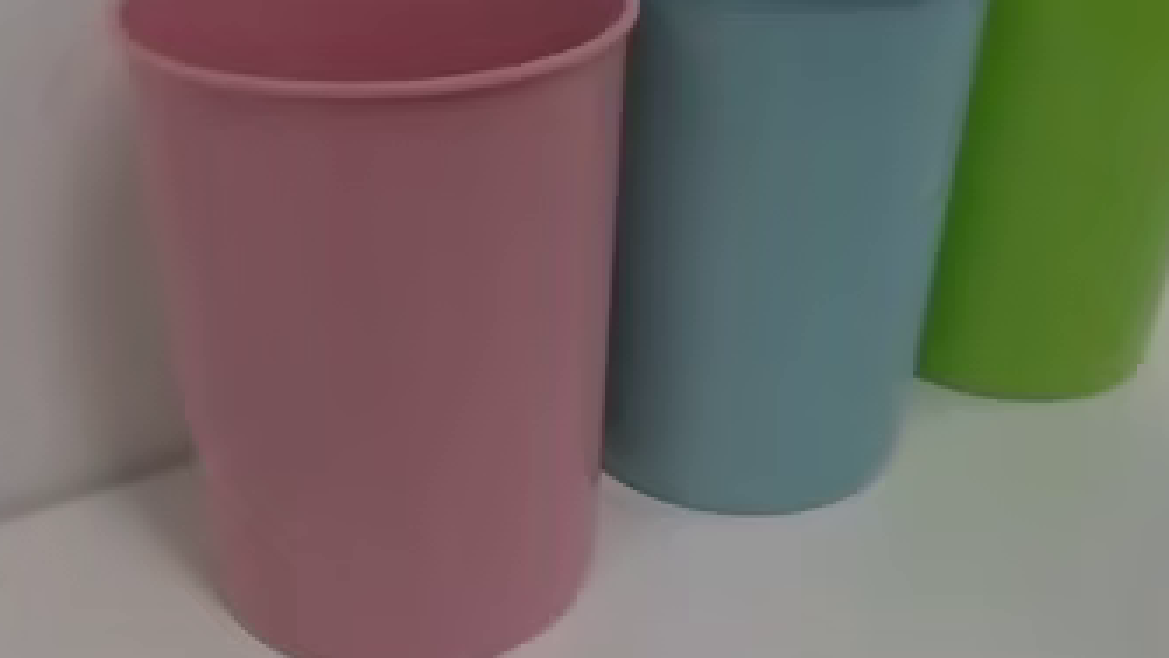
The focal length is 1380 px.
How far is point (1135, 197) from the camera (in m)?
0.595
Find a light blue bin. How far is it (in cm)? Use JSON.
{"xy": [789, 183], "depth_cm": 48.8}
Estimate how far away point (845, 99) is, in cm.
47.2
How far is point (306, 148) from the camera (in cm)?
37.8
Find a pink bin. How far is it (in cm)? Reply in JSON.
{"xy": [379, 295], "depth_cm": 40.6}
